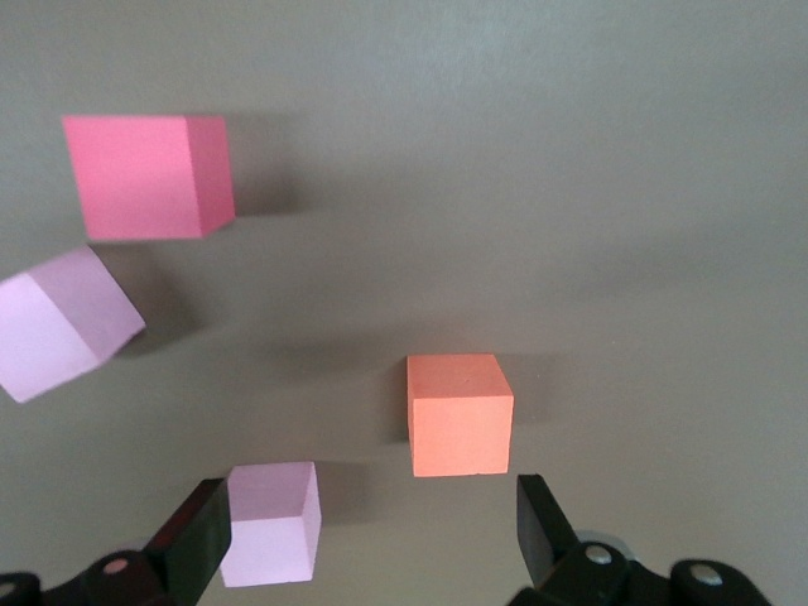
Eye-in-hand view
Would panning the wrist camera slightly left bring the purple block seen at x=66, y=314 nearer the image centre?
Answer: yes
Which side should I shove the pink cube seen at x=153, y=173 from, right or left, so it slides out of the frame across the more distant side edge?
Answer: left
If the orange block seen at x=458, y=394 slid into the pink cube seen at x=153, y=173, which way would the pink cube seen at x=153, y=173 get knocked from the camera's view, right or left?
Answer: left
In a horizontally mirrored copy of this shot, the purple block seen at x=66, y=314 sits on which side of the orange block seen at x=458, y=394, left or right?
Answer: right
